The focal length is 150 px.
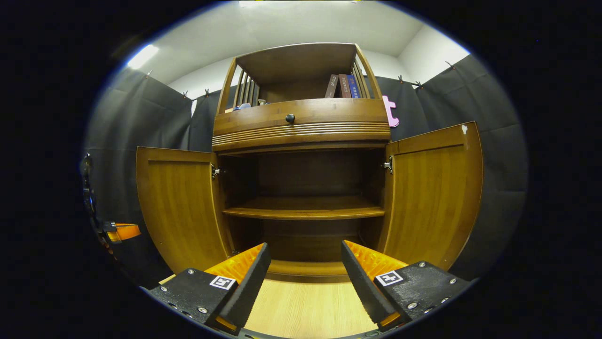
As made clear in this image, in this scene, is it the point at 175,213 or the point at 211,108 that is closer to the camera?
the point at 175,213

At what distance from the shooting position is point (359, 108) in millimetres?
403

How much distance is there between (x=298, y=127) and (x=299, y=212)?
32.2cm

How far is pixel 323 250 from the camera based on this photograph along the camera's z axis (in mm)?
732

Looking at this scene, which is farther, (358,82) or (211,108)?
(211,108)

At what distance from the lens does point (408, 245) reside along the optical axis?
10.72 inches

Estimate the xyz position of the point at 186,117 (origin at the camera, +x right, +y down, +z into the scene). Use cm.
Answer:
(-93.2, -51.6, 86.8)

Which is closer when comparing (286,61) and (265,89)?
(286,61)

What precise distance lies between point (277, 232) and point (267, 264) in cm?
87.9

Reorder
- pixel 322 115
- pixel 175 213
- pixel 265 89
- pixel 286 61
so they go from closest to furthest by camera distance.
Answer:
pixel 175 213, pixel 322 115, pixel 286 61, pixel 265 89

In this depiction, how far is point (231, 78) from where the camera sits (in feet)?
1.686

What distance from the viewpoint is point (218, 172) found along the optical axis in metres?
0.475

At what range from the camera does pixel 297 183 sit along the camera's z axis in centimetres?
89.3

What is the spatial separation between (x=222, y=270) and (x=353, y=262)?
0.353ft

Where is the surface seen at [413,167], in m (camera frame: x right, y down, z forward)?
(0.265, -0.015, 0.286)

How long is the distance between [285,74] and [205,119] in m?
0.681

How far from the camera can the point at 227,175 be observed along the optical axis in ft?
1.810

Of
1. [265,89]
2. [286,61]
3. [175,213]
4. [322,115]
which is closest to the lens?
[175,213]

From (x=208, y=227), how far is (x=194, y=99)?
128.7 cm

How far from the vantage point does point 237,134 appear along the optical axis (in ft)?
1.460

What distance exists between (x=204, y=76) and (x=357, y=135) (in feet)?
5.411

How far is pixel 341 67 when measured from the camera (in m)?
0.657

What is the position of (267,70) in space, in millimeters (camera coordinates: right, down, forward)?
(-205, -689, 682)
